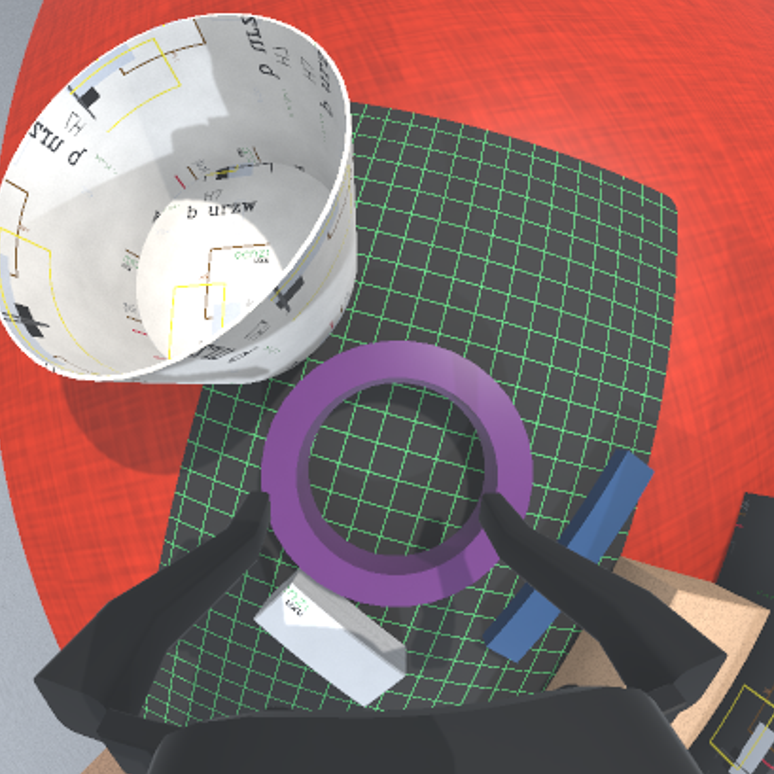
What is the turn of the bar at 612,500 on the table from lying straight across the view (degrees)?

55

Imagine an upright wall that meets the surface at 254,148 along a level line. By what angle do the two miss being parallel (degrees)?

4

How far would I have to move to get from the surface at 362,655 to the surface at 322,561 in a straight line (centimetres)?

4

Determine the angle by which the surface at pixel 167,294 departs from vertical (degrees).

90

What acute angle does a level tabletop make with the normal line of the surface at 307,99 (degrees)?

4

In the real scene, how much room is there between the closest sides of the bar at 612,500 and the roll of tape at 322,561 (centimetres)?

3

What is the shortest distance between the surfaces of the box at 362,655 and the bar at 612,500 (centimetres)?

4

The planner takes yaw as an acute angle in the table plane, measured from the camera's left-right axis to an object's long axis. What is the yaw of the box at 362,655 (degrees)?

42

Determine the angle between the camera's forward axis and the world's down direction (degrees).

4

